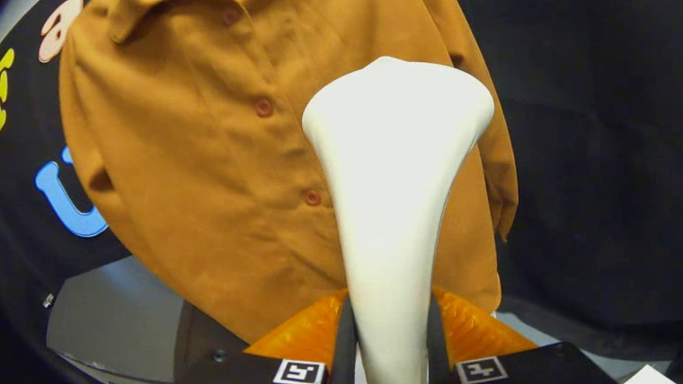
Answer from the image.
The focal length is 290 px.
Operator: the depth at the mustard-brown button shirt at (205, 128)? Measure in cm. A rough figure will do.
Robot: About 22 centimetres.
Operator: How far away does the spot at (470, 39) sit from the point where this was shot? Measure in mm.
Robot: About 245 millimetres.
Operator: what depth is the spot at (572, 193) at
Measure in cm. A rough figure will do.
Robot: About 55 centimetres.
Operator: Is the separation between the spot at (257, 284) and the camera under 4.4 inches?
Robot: No.
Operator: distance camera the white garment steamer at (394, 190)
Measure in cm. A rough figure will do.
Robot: About 12 centimetres.
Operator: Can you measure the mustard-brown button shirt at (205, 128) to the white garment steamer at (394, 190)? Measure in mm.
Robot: About 179 millimetres.
